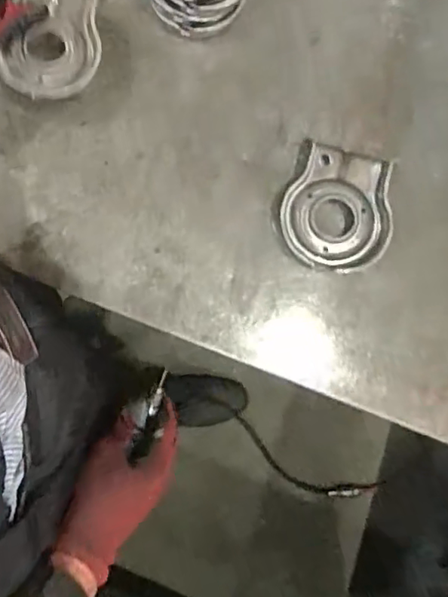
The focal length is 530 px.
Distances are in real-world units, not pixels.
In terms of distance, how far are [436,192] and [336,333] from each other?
0.561ft

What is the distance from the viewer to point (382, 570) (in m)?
1.245

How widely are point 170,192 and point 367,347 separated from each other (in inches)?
9.40

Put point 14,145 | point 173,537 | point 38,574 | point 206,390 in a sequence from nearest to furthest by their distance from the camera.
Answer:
point 38,574, point 14,145, point 206,390, point 173,537

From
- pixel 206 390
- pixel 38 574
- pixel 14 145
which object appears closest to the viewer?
pixel 38 574

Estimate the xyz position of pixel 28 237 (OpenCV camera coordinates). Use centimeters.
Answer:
(-19.7, -6.3, 51.1)

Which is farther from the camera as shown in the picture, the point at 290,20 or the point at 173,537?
the point at 173,537

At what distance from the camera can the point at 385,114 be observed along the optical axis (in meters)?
0.553

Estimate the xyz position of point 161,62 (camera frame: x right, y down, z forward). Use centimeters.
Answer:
(-6.6, -25.5, 52.3)

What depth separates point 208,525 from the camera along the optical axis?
139.4 centimetres

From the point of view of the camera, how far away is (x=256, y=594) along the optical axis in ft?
4.227

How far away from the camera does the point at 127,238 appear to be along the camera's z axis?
523 mm

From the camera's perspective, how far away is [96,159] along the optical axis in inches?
20.40

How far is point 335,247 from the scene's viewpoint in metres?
0.528

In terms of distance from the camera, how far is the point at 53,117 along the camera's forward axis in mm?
511

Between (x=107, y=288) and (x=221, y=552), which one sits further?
(x=221, y=552)

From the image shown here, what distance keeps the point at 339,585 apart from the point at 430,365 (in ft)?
2.782

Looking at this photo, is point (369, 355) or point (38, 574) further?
point (369, 355)

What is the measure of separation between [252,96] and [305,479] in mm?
974

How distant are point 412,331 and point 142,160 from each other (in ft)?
1.005

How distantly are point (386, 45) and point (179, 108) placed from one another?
0.790 feet

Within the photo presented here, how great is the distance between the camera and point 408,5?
1.830ft

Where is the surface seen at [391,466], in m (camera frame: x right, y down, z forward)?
(0.351, 0.335, 1.319)
